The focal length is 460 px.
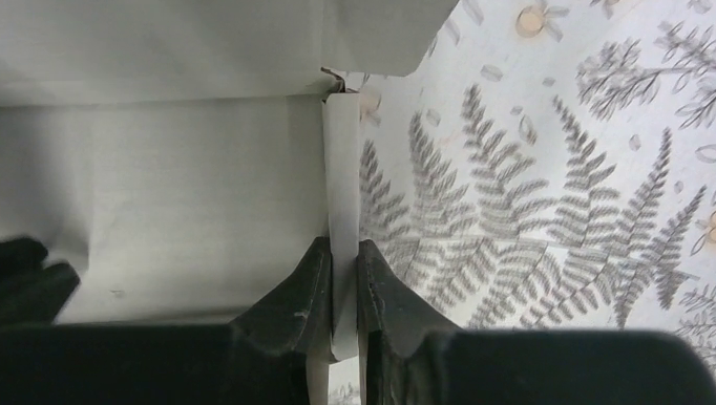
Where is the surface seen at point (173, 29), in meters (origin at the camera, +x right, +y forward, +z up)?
(-0.052, 0.125, 0.049)

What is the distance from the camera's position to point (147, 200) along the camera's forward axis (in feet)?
0.462

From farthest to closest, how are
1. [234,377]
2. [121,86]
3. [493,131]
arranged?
1. [493,131]
2. [121,86]
3. [234,377]

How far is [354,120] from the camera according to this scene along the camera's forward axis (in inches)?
5.36

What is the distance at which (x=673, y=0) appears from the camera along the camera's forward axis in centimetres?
14.3

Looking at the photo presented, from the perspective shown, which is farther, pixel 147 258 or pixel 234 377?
pixel 147 258

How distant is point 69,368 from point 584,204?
0.540 ft

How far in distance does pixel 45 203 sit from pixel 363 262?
102 millimetres

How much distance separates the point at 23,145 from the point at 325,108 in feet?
0.300

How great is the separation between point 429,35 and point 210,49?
6.4cm

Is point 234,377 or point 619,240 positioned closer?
point 234,377

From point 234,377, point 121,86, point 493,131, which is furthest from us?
point 493,131

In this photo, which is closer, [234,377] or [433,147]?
[234,377]

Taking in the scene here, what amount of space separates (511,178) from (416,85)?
4.6 centimetres

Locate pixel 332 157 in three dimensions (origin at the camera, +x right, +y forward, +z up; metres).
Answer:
(-0.008, 0.138, 0.014)

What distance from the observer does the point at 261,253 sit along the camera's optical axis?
0.149 metres

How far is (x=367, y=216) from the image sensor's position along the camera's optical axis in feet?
0.504

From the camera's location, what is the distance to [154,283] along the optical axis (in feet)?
0.488

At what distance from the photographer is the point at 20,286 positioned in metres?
0.115

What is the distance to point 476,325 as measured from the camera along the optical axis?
0.172 meters

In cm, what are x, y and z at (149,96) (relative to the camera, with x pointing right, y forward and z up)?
(-6.1, 13.1, 3.1)

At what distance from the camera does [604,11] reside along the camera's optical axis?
0.142m

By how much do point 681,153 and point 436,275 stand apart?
0.096 metres
